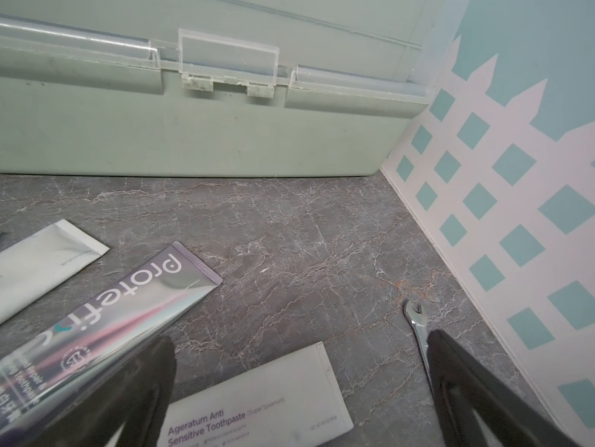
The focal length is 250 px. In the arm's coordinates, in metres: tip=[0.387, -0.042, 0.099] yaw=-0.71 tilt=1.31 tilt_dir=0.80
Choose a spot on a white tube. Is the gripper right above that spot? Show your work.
White tube: pixel (255, 401)
Spot straight below the gripper: (272, 413)
Offset right in the image ≈ -0.010 m
Offset up in the image ≈ 0.004 m
Image right, in the arm's axes = (cos(yaw), sin(yaw)) = (cos(-0.71), sin(-0.71)) = (0.758, -0.652)
Image up, in the arm's axes = (-sin(yaw), cos(yaw)) = (0.652, 0.758)
Move = offset right × image right + offset up × image up = -0.010 × (0.758, -0.652) + 0.004 × (0.652, 0.758) = (-0.005, 0.010) m
Goal = tip + move = (0.387, -0.042) + (-0.005, 0.010) = (0.382, -0.032) m
Distance to move = √((-0.005)² + 0.010²) = 0.011 m
Lined up (within 0.02 m)? 0.011 < 0.02, so yes
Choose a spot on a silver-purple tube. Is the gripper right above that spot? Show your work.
Silver-purple tube: pixel (129, 307)
Spot straight below the gripper: (272, 413)
Offset right in the image ≈ -0.095 m
Offset up in the image ≈ 0.045 m
Image right, in the arm's axes = (cos(yaw), sin(yaw)) = (cos(-0.71), sin(-0.71)) = (0.758, -0.652)
Image up, in the arm's axes = (-sin(yaw), cos(yaw)) = (0.652, 0.758)
Move = offset right × image right + offset up × image up = -0.095 × (0.758, -0.652) + 0.045 × (0.652, 0.758) = (-0.043, 0.096) m
Goal = tip + move = (0.387, -0.042) + (-0.043, 0.096) = (0.344, 0.054) m
Distance to move = √((-0.043)² + 0.096²) = 0.105 m
Lined up (within 0.02 m)? 0.105 ≥ 0.02, so no
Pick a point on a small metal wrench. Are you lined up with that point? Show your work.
Small metal wrench: pixel (413, 311)
Spot straight below the gripper: (272, 413)
Offset right in the image ≈ 0.127 m
Offset up in the image ≈ 0.081 m
Image right, in the arm's axes = (cos(yaw), sin(yaw)) = (cos(-0.71), sin(-0.71)) = (0.758, -0.652)
Image up, in the arm's axes = (-sin(yaw), cos(yaw)) = (0.652, 0.758)
Move = offset right × image right + offset up × image up = 0.127 × (0.758, -0.652) + 0.081 × (0.652, 0.758) = (0.149, -0.021) m
Goal = tip + move = (0.387, -0.042) + (0.149, -0.021) = (0.536, -0.063) m
Distance to move = √(0.149² + (-0.021)²) = 0.150 m
Lined up (within 0.02 m)? 0.150 ≥ 0.02, so no
